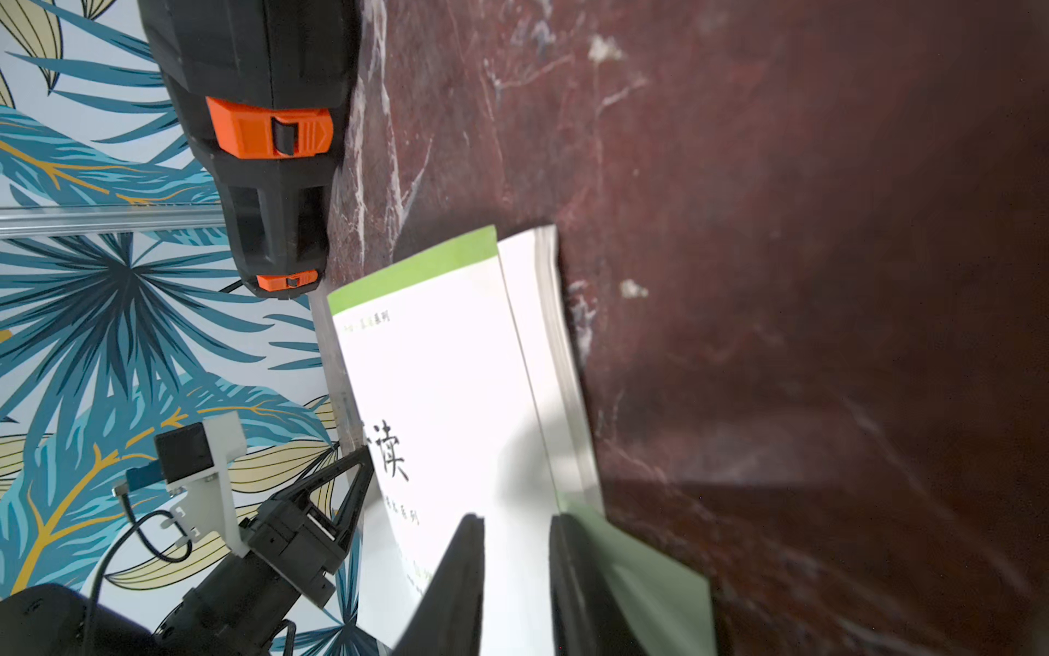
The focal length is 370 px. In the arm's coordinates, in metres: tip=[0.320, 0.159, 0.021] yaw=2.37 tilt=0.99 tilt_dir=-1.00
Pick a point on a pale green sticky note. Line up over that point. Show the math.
Pale green sticky note: pixel (661, 593)
Going straight down, the gripper lands at: (547, 517)
Gap right in the picture ≈ 0.033 m
Gap up in the picture ≈ 0.005 m (as if seen from straight overhead; perspective puts the point's pixel below the landing spot)
Picture right, in the arm's axes = (cos(yaw), sin(yaw)) = (cos(2.37), sin(2.37)) = (-0.717, 0.697)
Picture up, in the arm's axes = (-sin(yaw), cos(yaw)) = (-0.697, -0.717)
Move = gap right * picture right + gap up * picture up = 0.033 * (-0.717, 0.697) + 0.005 * (-0.697, -0.717) = (-0.027, 0.019) m
New position = tip + move = (0.320, 0.159) + (-0.027, 0.019) = (0.293, 0.178) m
Distance to move = sqrt((-0.027)^2 + 0.019^2) = 0.033 m
Lined up before the move (within 0.02 m)? 0.033 >= 0.02, so no
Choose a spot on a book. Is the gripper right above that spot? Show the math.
Book: pixel (449, 326)
Going straight down, the gripper lands at: (547, 517)
Gap right in the picture ≈ -0.044 m
Gap up in the picture ≈ 0.041 m
Picture right, in the arm's axes = (cos(yaw), sin(yaw)) = (cos(2.37), sin(2.37)) = (-0.717, 0.697)
Picture up, in the arm's axes = (-sin(yaw), cos(yaw)) = (-0.697, -0.717)
Move = gap right * picture right + gap up * picture up = -0.044 * (-0.717, 0.697) + 0.041 * (-0.697, -0.717) = (0.003, -0.060) m
New position = tip + move = (0.320, 0.159) + (0.003, -0.060) = (0.323, 0.099) m
Distance to move = sqrt(0.003^2 + (-0.060)^2) = 0.060 m
Lined up (within 0.02 m)? 0.060 >= 0.02, so no
